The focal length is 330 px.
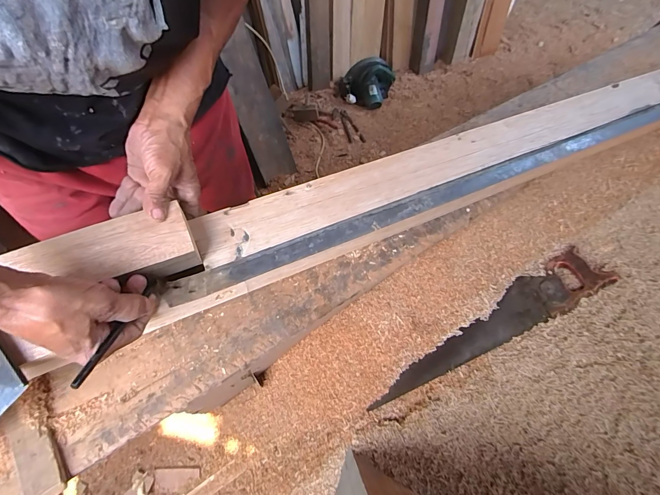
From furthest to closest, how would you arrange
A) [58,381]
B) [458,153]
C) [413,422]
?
[413,422]
[458,153]
[58,381]

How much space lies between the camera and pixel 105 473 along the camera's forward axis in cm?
75.7

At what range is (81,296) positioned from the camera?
0.934ft

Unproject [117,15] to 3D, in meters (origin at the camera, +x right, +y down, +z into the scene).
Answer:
(-0.147, -0.160, 0.225)

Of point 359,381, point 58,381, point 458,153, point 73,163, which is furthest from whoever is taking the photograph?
point 359,381

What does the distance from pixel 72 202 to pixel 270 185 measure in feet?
2.621

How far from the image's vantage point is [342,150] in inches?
55.20

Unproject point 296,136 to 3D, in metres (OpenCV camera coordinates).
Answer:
(-0.146, -0.488, 1.439)

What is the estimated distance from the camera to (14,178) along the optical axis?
0.433 meters

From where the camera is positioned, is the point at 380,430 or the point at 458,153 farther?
the point at 380,430

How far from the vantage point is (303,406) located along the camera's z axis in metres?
0.711

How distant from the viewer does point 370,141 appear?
1.476m

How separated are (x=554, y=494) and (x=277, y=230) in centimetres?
52.9

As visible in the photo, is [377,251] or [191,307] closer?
[191,307]

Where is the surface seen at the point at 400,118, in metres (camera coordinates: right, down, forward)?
(0.324, -0.594, 1.506)

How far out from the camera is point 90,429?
36.9 cm

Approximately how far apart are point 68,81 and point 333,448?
0.690 meters

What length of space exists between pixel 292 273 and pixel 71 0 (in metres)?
0.349

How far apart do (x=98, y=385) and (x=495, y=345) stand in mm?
657

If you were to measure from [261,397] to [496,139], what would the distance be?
0.706 metres

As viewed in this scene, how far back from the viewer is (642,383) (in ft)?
1.575

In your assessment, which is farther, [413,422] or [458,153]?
[413,422]

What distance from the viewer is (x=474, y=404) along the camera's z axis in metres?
0.591
